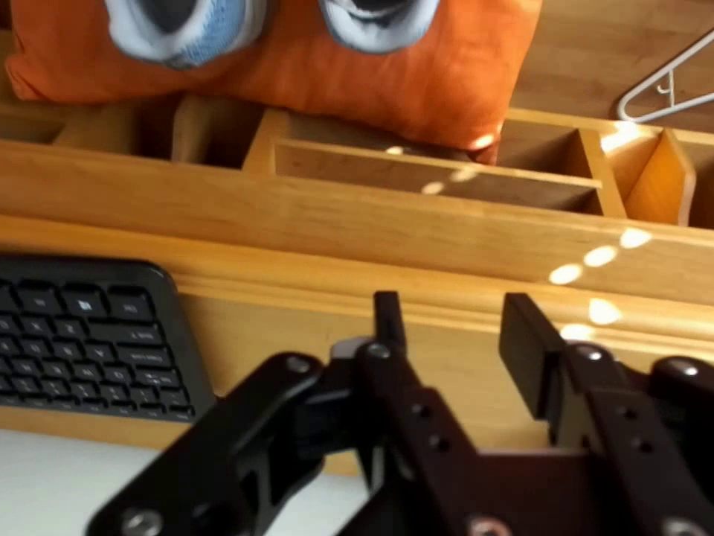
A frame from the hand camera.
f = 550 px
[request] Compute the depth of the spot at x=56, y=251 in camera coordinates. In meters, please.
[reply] That's 0.280 meters.
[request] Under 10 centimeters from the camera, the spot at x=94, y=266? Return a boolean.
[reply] False
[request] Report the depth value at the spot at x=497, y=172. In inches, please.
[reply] About 17.1 inches from the camera.
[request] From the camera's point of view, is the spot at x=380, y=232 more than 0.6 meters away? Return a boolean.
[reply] False
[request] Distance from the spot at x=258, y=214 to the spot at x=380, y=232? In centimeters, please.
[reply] About 7.0 centimeters, straight-line.
